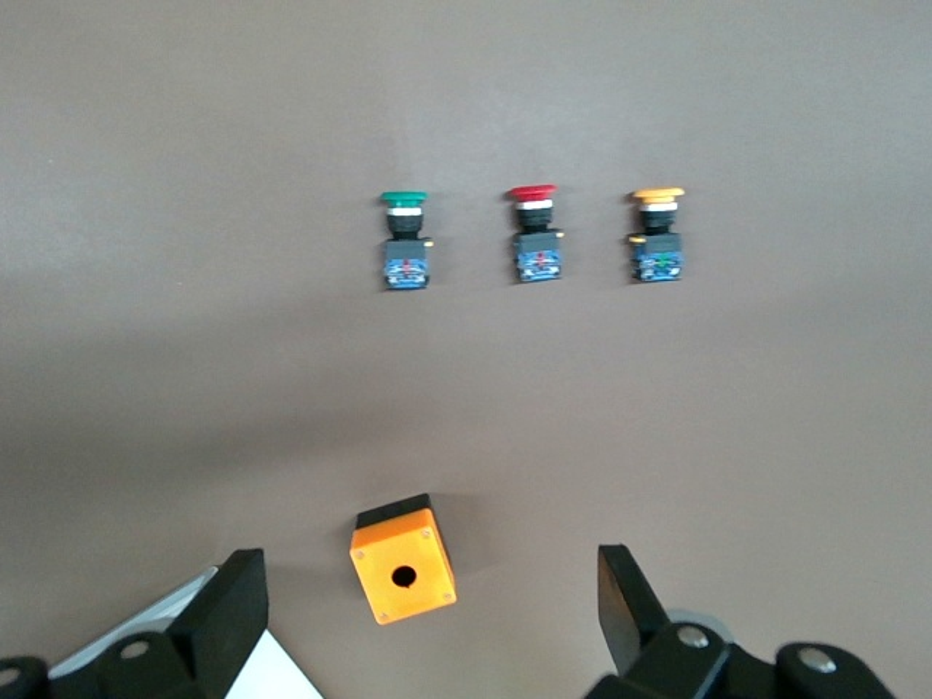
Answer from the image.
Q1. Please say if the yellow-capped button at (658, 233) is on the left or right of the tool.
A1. Aligning the TCP with the yellow-capped button at (658, 233) requires a shift to the right.

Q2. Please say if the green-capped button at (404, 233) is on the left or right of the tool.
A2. Aligning the TCP with the green-capped button at (404, 233) requires a shift to the left.

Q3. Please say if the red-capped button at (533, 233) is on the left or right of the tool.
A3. Aligning the TCP with the red-capped button at (533, 233) requires a shift to the right.

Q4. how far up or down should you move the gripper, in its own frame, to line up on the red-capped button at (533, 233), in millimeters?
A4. The up/down offset of the red-capped button at (533, 233) from the tool axis, in gripper coordinates, is 121 millimeters up.

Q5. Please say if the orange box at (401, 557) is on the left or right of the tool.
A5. Aligning the TCP with the orange box at (401, 557) requires a shift to the left.

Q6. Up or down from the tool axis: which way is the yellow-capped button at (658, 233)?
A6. For pointing at the yellow-capped button at (658, 233), the required vertical shift in gripper coordinates is up.

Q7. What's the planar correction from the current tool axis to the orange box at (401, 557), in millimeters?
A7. To line the gripper up with the orange box at (401, 557) in its own frame, it should move 44 millimeters left and 148 millimeters down.

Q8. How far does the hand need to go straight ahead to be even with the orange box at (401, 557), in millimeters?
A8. The approach depth from the fingertips to the orange box at (401, 557) is about 294 millimeters.

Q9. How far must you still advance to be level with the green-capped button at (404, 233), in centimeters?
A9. The green-capped button at (404, 233) lies ahead of the gripper tips, along the gripper axis, by 31 centimeters.

